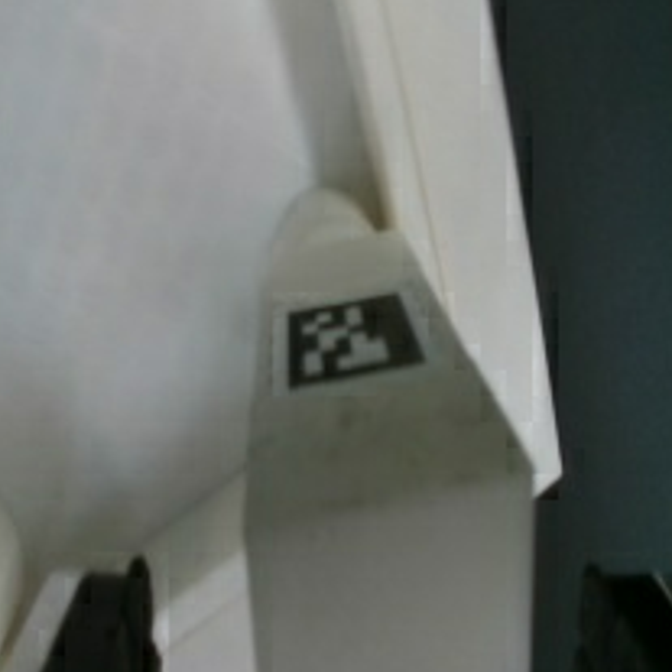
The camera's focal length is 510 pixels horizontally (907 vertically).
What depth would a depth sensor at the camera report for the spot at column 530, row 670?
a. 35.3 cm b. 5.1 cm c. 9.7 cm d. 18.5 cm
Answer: d
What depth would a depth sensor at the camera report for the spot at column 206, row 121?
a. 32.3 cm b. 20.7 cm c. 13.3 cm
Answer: c
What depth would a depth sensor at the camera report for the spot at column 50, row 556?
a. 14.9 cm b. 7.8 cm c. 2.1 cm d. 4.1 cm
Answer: a
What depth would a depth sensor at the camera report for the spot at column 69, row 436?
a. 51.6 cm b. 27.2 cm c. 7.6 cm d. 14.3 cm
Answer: d
